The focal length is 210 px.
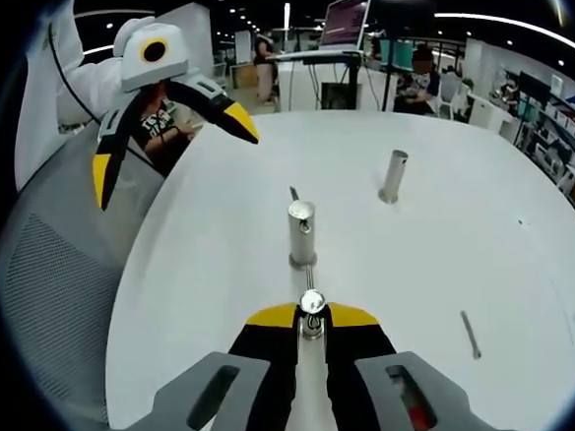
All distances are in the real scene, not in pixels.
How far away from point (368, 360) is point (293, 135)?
402 millimetres

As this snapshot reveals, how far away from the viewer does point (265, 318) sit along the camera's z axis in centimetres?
9.2

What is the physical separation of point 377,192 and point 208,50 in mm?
4798

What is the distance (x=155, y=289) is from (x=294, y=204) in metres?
0.16

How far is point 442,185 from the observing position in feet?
0.84

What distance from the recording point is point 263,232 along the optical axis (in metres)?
0.22

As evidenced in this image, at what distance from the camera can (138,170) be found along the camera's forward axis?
0.27 m

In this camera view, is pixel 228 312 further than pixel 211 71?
No

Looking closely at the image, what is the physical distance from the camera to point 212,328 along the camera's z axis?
0.478ft

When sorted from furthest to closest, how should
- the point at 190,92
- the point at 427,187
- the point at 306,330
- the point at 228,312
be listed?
1. the point at 427,187
2. the point at 190,92
3. the point at 228,312
4. the point at 306,330

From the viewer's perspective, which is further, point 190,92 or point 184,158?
point 184,158

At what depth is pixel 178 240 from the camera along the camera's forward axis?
8.51 inches

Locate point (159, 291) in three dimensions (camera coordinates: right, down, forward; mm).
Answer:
(-128, 75, 169)

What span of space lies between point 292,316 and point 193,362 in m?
0.11

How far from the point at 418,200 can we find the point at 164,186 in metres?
0.38

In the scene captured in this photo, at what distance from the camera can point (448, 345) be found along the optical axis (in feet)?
0.35

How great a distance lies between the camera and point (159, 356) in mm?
122

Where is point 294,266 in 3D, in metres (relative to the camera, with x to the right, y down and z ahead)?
(0.006, 0.046, 0.186)

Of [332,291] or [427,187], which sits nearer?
[332,291]

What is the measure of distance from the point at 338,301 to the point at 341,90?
2.46 meters

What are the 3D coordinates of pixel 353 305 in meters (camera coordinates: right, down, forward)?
(0.053, 0.074, 0.153)

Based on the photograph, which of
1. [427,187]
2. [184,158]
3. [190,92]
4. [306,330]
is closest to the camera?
[306,330]

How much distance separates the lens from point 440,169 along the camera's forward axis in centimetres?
29.0
